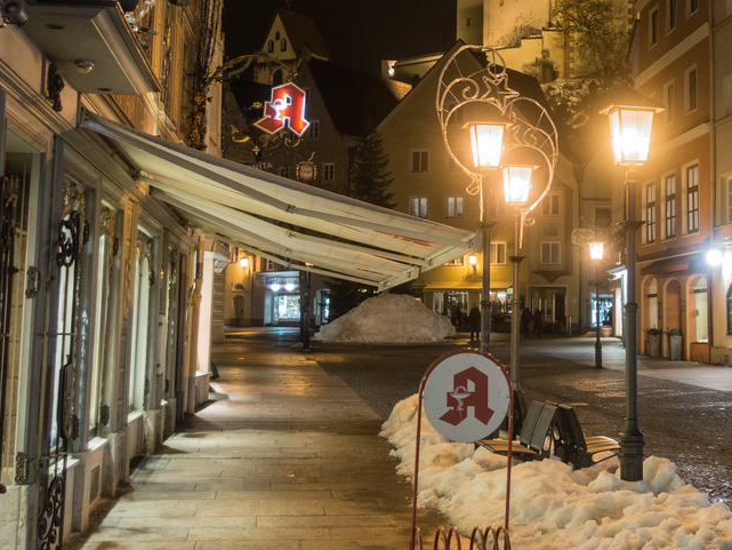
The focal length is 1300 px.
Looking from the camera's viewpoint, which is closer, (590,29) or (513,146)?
(513,146)

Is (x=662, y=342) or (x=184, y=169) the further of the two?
(x=662, y=342)

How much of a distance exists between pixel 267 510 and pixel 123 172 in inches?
131

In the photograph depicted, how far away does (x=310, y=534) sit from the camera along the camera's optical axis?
1066 cm

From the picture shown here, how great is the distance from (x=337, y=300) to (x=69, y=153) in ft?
188

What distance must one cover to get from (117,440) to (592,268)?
6273 cm

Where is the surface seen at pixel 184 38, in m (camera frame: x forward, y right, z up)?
(20.60, -2.79, 3.69)

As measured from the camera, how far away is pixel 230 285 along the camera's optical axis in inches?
3146

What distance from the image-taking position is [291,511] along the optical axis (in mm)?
11866

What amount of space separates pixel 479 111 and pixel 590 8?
48.0 metres

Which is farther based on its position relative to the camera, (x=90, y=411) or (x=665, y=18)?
(x=665, y=18)

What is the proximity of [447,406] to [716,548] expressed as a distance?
1.85m

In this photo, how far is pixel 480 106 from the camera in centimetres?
1679

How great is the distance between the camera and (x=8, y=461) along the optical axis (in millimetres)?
8916

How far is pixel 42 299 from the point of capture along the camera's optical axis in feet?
29.1

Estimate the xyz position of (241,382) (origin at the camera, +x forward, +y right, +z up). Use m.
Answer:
(30.58, -2.73, -2.38)

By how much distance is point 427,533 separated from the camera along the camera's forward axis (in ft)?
34.5

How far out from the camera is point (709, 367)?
35.5 m

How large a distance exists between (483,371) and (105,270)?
5173 mm

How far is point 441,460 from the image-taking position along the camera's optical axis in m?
13.9

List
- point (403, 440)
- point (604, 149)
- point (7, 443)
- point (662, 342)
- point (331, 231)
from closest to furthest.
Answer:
1. point (7, 443)
2. point (331, 231)
3. point (403, 440)
4. point (662, 342)
5. point (604, 149)

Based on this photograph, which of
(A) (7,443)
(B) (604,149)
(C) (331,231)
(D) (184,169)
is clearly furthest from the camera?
(B) (604,149)

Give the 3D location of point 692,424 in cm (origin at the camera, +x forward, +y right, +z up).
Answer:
(1957, 496, -229)
